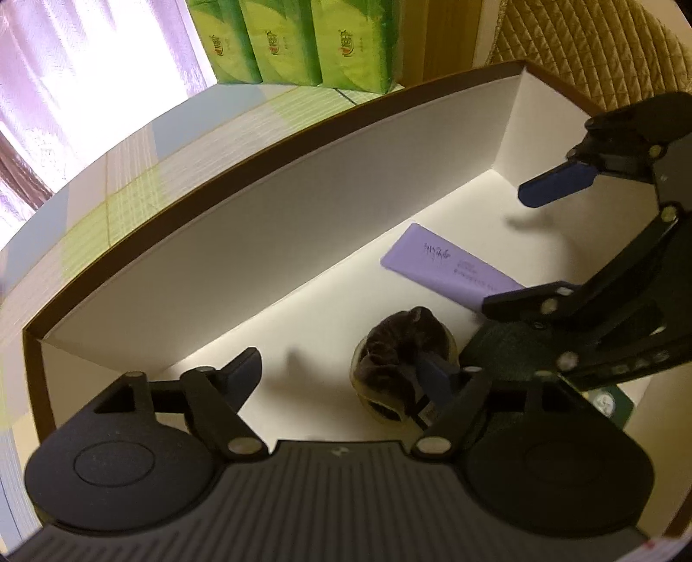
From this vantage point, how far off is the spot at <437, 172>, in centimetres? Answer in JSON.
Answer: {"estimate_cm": 21.0}
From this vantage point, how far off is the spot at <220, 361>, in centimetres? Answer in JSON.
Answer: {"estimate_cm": 20.1}
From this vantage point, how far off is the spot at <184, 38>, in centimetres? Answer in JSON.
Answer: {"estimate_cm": 80.6}
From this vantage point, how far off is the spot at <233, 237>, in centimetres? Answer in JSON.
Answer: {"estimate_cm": 14.6}
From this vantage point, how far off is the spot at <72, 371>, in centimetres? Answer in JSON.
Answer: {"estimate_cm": 11.7}
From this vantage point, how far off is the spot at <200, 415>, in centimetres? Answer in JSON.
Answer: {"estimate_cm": 6.8}
